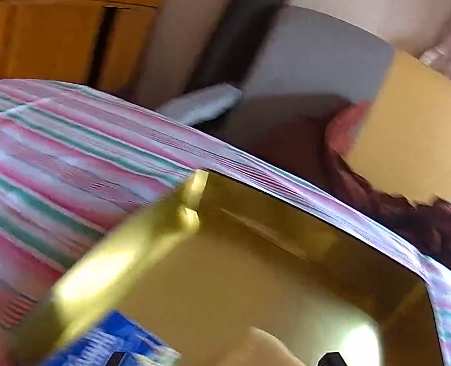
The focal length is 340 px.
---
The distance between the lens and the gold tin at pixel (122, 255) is 0.245 meters.
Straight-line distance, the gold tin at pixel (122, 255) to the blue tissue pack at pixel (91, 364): 0.099 meters.
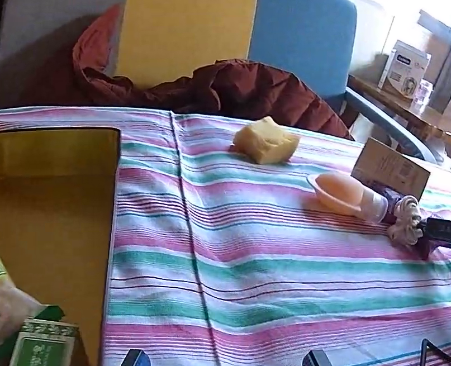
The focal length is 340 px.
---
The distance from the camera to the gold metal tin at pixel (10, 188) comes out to 0.287 meters.
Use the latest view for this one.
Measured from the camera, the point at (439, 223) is 0.288 meters away.
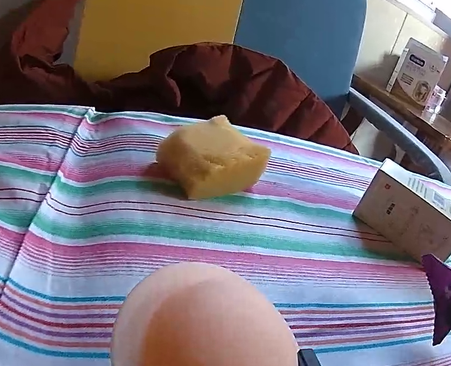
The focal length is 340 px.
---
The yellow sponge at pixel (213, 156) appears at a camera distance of 0.242 meters.
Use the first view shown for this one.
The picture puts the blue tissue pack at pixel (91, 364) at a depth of 0.156 meters.
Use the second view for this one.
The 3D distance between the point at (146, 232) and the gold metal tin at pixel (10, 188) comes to 0.153 meters.
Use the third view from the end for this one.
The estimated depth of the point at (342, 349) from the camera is 0.265 meters.
